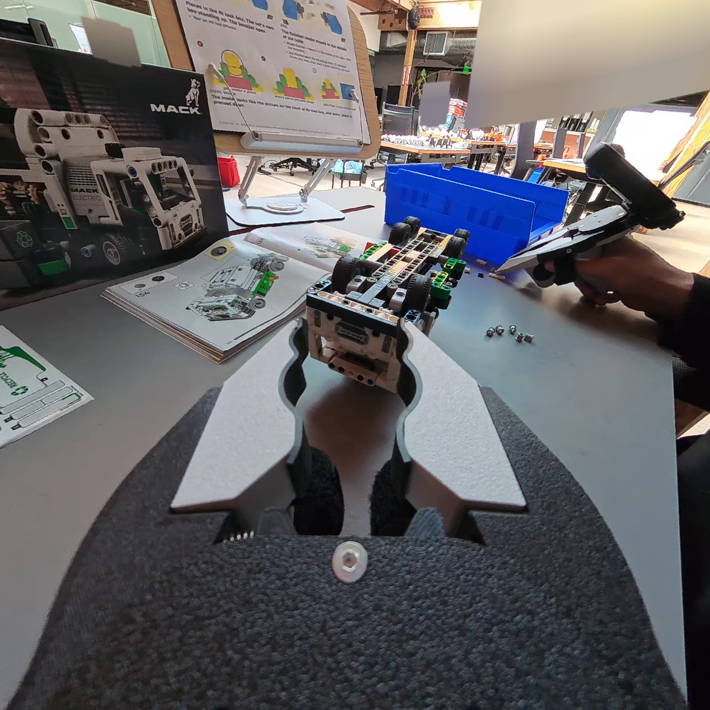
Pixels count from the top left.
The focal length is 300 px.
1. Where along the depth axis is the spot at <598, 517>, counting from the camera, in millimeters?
about 60mm
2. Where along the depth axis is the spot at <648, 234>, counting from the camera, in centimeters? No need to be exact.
about 389cm
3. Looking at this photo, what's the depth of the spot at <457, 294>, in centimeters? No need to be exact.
about 40cm
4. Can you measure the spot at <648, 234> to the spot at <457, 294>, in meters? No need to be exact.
about 5.29m
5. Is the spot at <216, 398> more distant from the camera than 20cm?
no
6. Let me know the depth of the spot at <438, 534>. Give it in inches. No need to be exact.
about 2in
